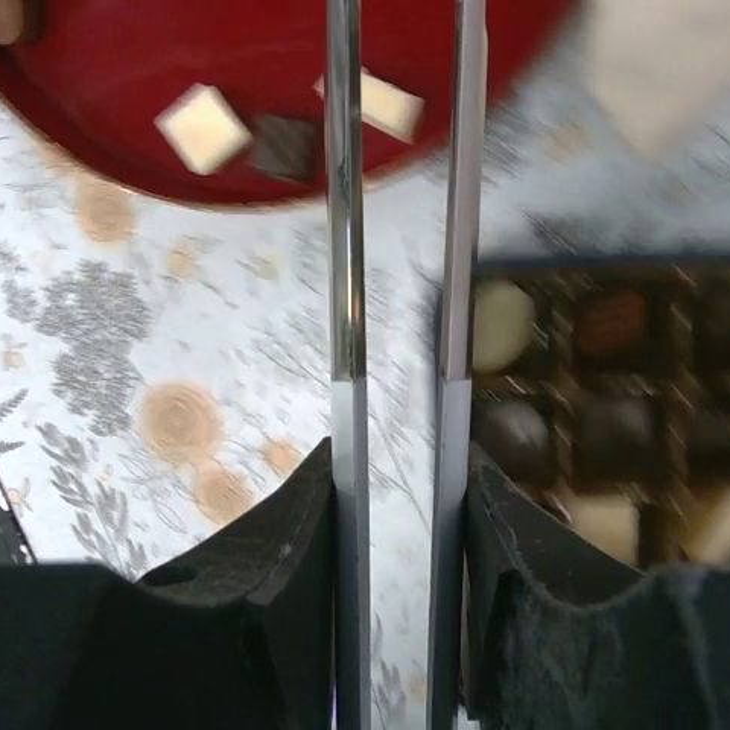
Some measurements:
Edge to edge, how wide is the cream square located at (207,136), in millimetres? Best guess: 30 mm.
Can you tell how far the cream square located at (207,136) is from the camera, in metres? Looks like 0.273 m.
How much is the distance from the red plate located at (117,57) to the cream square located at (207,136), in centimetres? approx 6.3 cm
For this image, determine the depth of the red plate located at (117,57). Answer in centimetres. Estimated at 28.9 cm.
